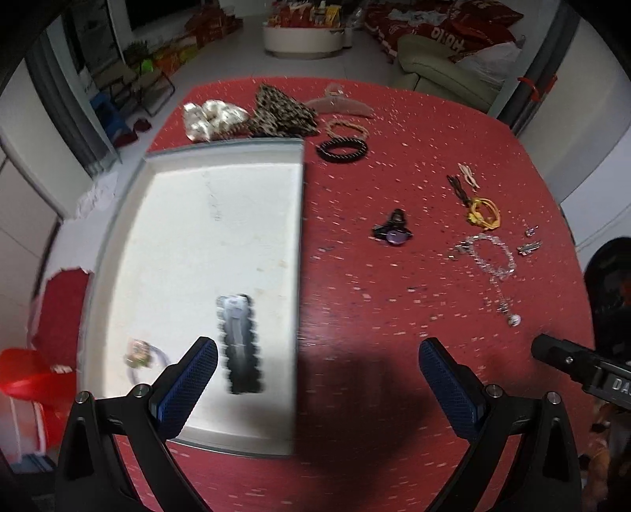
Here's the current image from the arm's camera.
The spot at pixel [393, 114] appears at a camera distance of 13.2 in.
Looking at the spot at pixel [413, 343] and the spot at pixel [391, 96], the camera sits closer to the spot at pixel [413, 343].
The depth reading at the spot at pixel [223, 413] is 6.4 in.
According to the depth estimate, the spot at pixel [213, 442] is 5.4 in from the camera.
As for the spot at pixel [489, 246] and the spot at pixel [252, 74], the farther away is the spot at pixel [252, 74].
